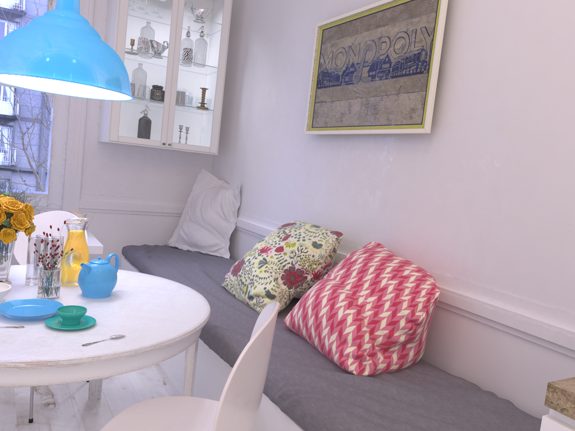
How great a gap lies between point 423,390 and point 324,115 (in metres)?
1.57

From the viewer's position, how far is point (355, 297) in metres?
1.92

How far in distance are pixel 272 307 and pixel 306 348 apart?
72cm

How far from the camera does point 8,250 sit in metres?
1.89

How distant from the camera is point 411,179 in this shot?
223cm

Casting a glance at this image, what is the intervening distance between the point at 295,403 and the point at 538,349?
2.76 feet

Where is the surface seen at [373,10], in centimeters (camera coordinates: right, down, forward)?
(42, -99, 241)

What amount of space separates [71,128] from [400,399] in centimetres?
311

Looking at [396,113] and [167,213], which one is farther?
[167,213]

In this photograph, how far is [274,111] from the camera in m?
3.37

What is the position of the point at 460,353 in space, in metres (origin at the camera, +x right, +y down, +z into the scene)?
(0.68, 0.54, 1.95)

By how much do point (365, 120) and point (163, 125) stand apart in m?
1.77

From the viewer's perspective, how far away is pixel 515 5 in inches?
71.5

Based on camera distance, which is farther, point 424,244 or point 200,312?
point 424,244

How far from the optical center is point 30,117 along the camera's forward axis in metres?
6.48

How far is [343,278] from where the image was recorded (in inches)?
80.4

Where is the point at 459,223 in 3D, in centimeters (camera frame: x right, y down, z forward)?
(69, 3, 199)

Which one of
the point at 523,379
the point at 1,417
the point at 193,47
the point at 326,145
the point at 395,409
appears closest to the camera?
the point at 395,409

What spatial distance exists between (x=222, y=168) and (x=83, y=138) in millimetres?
1073

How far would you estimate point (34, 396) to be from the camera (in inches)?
91.8

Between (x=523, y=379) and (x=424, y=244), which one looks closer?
(x=523, y=379)

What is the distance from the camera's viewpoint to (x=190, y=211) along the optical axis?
3.98 m

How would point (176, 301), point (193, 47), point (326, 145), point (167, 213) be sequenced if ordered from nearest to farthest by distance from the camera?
1. point (176, 301)
2. point (326, 145)
3. point (193, 47)
4. point (167, 213)
